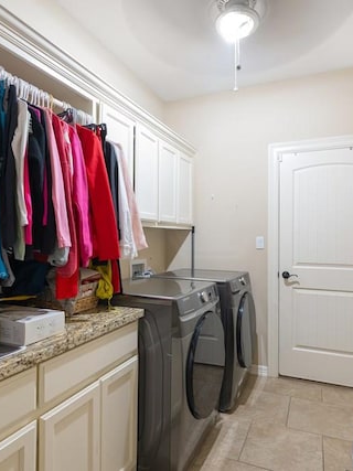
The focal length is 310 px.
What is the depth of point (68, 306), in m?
1.471
